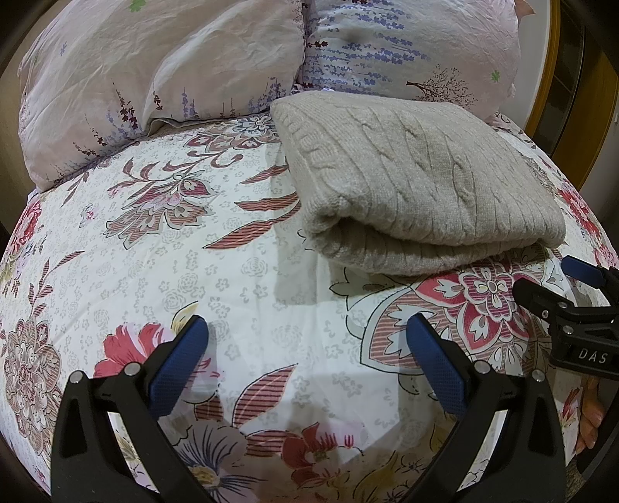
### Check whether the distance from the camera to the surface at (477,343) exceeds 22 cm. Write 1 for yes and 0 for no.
0

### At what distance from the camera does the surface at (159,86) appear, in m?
0.190 m

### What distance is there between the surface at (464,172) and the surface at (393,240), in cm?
6.2 cm

